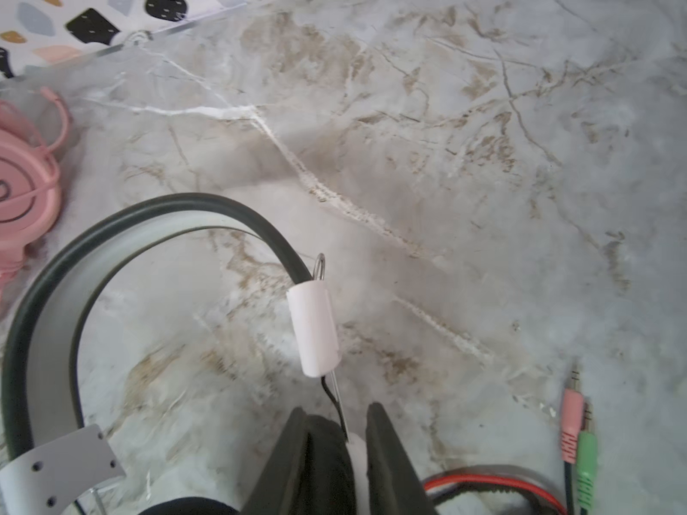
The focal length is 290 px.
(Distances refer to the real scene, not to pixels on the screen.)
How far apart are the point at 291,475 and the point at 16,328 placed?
0.160 metres

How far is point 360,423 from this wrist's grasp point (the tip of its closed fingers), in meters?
0.108

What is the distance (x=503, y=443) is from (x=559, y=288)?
0.303 feet

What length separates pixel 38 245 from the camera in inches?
11.20

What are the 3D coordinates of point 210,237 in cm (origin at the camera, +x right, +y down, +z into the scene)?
(-11.3, -1.6, 24.2)

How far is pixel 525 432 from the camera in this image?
170 millimetres

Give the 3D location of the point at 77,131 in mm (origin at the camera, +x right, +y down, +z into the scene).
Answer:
(-288, -127, 305)

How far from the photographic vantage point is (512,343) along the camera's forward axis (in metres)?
0.180

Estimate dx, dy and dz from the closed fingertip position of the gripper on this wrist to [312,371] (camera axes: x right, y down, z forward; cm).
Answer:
(-0.9, -0.7, 2.1)

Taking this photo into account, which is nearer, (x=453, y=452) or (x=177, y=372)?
(x=453, y=452)

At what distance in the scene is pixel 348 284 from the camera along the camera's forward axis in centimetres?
20.9

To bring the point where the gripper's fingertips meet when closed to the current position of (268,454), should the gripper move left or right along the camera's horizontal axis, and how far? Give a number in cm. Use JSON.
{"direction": "left", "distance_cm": 4.8}

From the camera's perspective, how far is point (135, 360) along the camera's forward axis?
0.767 ft

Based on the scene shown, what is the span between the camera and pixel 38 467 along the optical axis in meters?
0.119

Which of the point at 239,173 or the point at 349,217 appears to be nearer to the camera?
the point at 349,217

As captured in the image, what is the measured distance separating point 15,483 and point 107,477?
0.106ft

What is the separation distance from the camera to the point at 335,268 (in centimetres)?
21.3

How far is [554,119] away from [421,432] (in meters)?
0.214

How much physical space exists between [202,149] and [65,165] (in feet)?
0.556

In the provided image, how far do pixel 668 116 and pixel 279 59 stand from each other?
0.289 metres

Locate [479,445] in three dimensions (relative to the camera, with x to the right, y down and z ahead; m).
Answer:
(0.080, 0.103, 0.173)

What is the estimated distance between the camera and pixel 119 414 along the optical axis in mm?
227

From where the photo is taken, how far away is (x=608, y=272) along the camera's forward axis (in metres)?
0.177

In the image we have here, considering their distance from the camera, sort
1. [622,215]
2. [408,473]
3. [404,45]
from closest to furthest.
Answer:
[408,473] → [622,215] → [404,45]

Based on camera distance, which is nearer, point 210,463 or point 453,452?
point 453,452

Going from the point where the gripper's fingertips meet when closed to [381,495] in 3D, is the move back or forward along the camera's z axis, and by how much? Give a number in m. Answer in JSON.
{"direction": "back", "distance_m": 0.028}

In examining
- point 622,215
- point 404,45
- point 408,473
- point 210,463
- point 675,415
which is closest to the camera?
point 408,473
